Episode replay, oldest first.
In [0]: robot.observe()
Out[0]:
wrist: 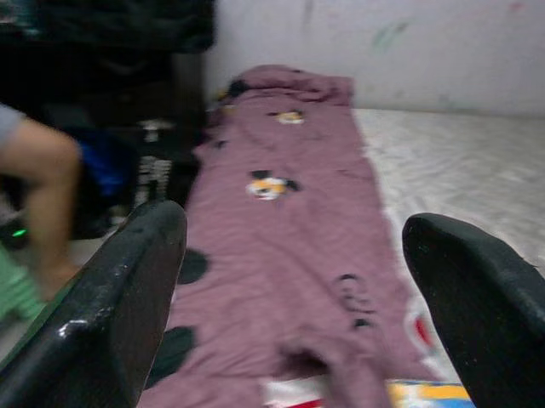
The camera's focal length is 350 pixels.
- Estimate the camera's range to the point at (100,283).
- ~6.0 cm.
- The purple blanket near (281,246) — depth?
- ~61.4 cm.
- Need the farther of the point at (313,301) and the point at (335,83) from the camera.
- The point at (335,83).
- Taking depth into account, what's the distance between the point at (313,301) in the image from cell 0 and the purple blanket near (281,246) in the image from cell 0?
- ~13.4 cm.
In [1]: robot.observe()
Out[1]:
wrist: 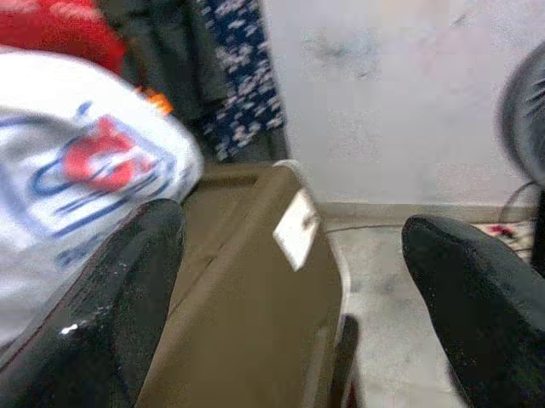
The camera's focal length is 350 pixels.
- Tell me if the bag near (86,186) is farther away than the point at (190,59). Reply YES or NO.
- NO.
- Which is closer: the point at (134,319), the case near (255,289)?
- The point at (134,319).
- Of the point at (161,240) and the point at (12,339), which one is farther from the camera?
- The point at (12,339).
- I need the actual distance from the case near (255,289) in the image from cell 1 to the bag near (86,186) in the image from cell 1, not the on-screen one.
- ~16.7 cm.
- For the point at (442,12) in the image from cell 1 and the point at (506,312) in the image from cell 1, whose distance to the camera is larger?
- The point at (442,12) in the image from cell 1.
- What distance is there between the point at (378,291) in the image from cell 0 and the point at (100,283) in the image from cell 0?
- ~51.9 cm.
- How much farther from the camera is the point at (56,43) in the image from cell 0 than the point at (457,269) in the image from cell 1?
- 87.5 cm.
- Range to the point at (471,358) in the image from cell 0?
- ~7.3 cm.
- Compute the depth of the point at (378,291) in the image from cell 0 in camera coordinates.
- ~52.8 cm.
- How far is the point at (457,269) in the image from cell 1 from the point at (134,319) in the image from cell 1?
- ~6.9 cm.
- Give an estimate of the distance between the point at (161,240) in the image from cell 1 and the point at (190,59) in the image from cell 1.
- ~88.0 cm.
